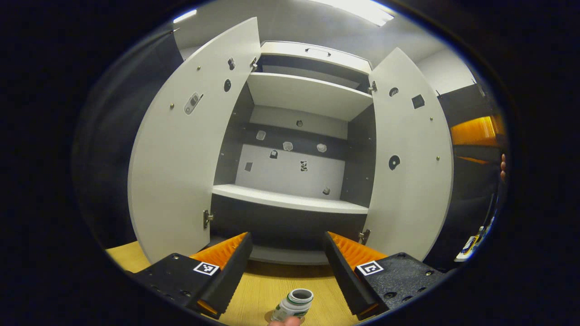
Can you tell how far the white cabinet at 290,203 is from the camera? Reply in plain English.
From the lens, the white cabinet at 290,203 is about 375 mm away.
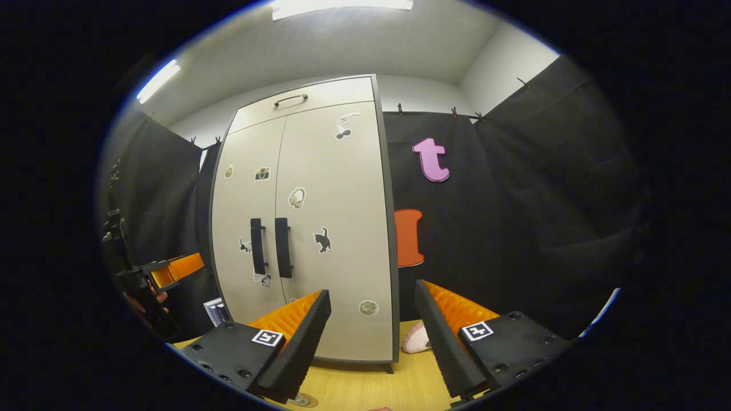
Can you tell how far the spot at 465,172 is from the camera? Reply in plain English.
From the lens, the spot at 465,172 is about 890 mm away.
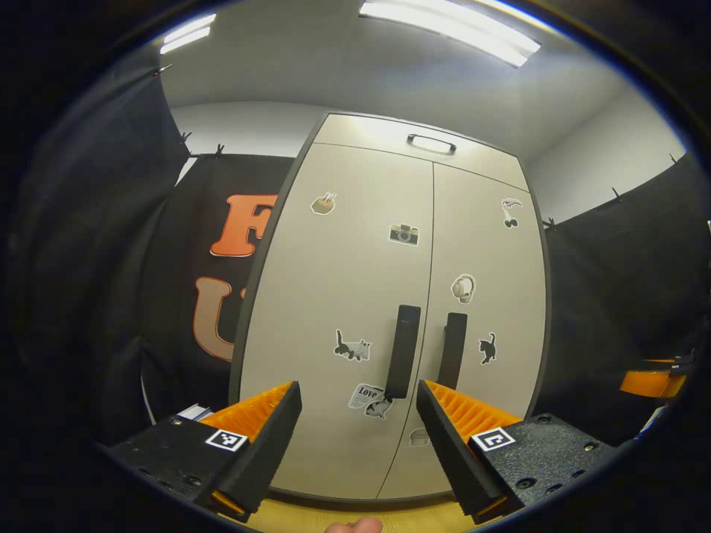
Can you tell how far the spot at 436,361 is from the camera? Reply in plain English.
From the lens, the spot at 436,361 is about 306 mm away.
